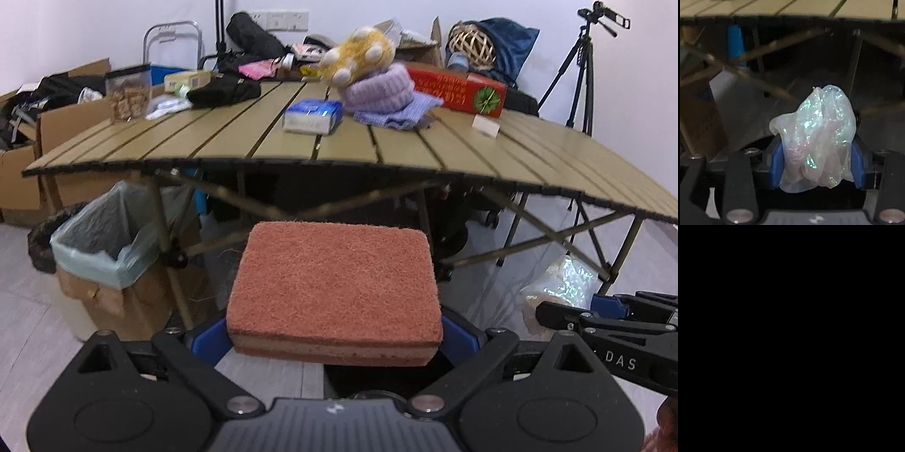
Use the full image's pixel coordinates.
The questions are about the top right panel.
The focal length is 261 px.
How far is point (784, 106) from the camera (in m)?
0.98
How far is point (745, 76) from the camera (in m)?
0.42
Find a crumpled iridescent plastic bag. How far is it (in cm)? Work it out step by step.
Location: (816, 137)
Edges: (781, 141), (854, 135)
Size in pixels = √((854 − 781)² + (141 − 135)²) = 73 px
Real size ≈ 3.7 cm
Depth = focal length × real size / size in pixels = 261 × 3.7 / 73 = 13.2 cm
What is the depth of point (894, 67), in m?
1.17
